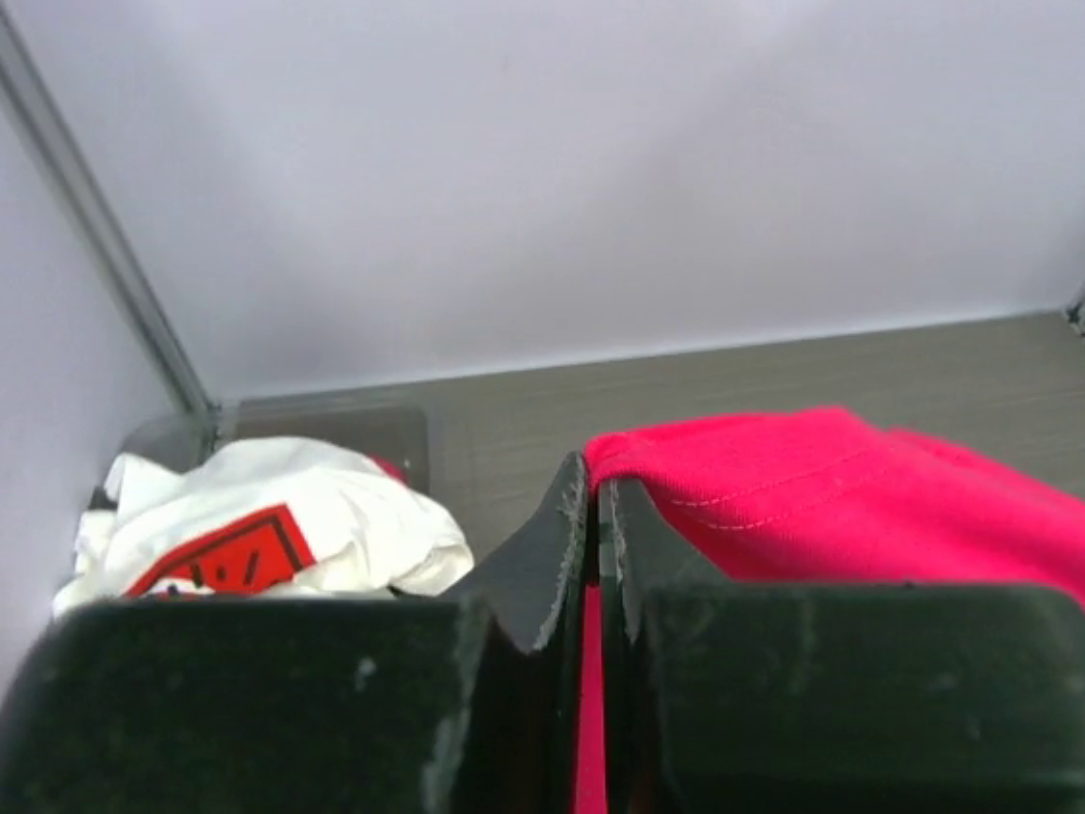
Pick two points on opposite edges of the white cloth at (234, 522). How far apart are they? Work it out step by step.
Real span ≈ 29.8 cm
Endpoints: (79, 531), (446, 510)
Apparent span = √((446 − 79)² + (531 − 510)²) = 368 px
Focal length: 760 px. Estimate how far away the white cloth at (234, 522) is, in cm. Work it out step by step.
Distance from the camera = focal length × real span / apparent span = 760 × 29.8 / 368 = 61.5 cm
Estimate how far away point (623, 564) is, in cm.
9.0
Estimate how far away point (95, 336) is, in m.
0.689
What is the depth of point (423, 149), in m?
0.719
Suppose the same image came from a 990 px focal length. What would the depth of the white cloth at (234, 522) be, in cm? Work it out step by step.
Distance from the camera = focal length × real span / apparent span = 990 × 29.8 / 368 = 80.2 cm
